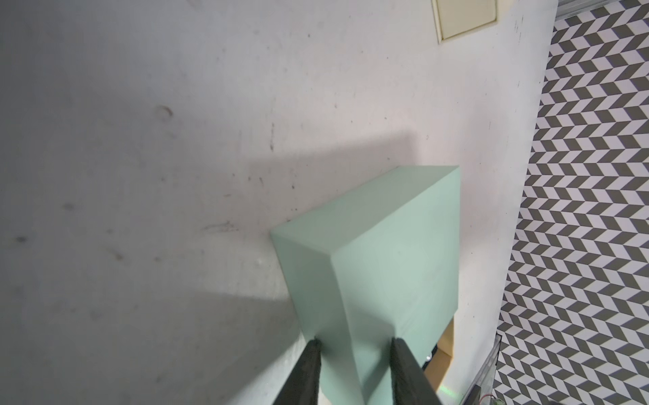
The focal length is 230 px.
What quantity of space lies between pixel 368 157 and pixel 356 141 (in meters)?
0.012

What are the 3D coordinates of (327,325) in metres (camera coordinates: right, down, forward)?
(-0.004, 0.038, 0.081)

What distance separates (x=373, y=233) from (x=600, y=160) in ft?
2.199

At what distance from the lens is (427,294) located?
0.114m

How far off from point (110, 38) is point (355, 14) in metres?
0.086

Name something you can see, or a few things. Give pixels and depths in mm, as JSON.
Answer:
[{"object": "mint sleeve", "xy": [386, 245], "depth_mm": 83}]

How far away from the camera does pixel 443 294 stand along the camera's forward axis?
13.1cm

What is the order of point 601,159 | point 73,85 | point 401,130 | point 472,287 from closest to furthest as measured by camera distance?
point 73,85 → point 401,130 → point 472,287 → point 601,159

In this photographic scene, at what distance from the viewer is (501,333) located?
0.607 m

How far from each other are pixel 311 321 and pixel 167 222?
0.194 feet

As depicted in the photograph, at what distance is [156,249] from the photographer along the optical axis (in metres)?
0.061

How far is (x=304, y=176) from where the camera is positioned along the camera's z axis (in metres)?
0.090

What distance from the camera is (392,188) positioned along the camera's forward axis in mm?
106

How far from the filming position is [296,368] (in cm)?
7.2

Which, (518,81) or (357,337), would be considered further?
(518,81)

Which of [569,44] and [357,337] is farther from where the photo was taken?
[569,44]

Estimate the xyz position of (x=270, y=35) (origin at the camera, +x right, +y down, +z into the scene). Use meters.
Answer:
(-0.022, -0.054, 0.073)

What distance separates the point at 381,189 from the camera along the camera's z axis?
0.106 metres
